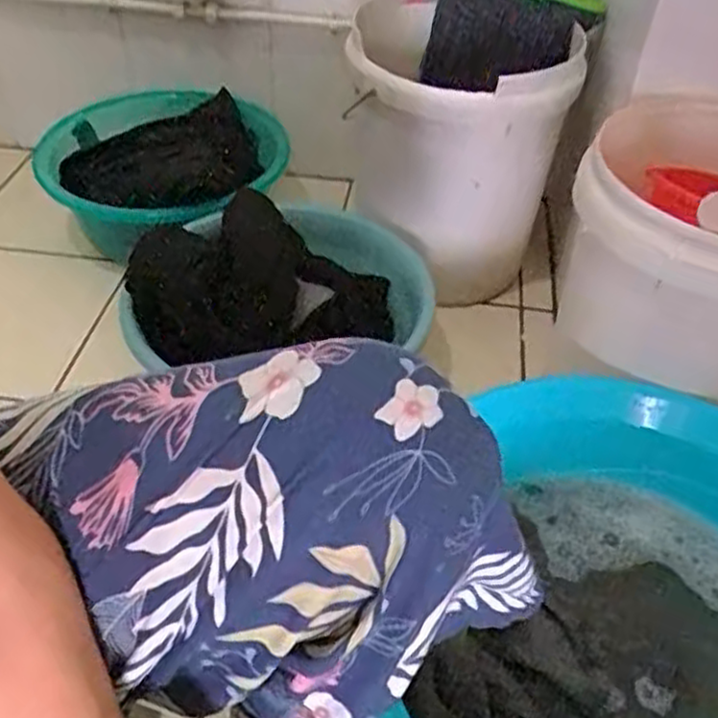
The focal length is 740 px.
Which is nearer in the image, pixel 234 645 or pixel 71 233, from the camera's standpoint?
pixel 234 645

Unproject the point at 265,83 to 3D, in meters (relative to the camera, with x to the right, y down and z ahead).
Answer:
(-0.157, -0.464, 1.239)

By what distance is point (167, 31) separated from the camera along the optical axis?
4.088 feet

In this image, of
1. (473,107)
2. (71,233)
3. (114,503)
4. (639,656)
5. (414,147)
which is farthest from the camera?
(71,233)

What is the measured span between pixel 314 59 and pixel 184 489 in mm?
1013

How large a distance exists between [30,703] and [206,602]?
0.260ft

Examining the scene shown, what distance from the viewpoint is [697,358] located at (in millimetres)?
793

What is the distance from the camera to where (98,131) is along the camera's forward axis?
4.213ft

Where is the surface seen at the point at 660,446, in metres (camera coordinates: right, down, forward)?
(0.321, 0.093, 0.785)

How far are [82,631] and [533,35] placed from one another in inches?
39.78

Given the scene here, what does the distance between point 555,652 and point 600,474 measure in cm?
24.3

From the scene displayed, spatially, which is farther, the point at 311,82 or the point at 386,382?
the point at 311,82

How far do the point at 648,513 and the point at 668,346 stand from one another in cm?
18.0

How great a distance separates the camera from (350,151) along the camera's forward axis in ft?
3.850

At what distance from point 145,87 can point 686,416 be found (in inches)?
40.47

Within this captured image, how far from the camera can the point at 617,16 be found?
3.628ft

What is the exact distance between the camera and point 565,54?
102.4 cm

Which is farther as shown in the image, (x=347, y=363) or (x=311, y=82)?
(x=311, y=82)

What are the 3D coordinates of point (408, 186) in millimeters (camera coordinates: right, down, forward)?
(74, -259, 1111)

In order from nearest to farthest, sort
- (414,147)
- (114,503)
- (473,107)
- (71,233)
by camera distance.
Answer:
(114,503), (473,107), (414,147), (71,233)

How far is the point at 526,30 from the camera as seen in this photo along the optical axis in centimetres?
106.7

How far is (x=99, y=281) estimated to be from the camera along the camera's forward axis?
1186mm

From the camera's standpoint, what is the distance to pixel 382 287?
1.035 metres
